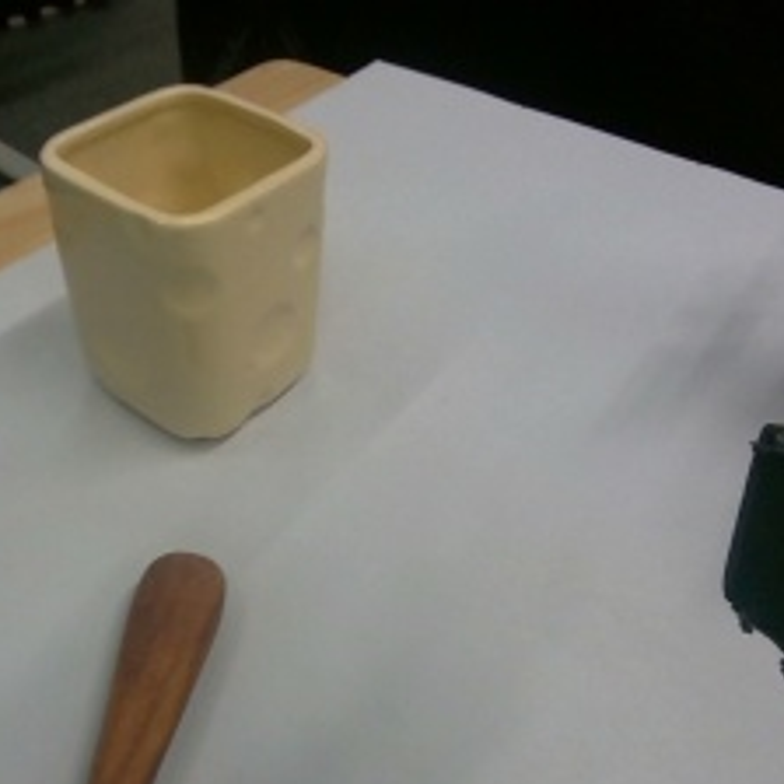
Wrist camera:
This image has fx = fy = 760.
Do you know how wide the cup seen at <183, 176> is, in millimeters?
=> 98 millimeters
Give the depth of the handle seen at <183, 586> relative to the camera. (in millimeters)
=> 254 millimeters
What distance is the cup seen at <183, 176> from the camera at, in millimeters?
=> 318 millimeters
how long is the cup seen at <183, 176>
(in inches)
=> 5.5 inches
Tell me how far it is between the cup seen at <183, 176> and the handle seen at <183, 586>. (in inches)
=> 6.7 inches
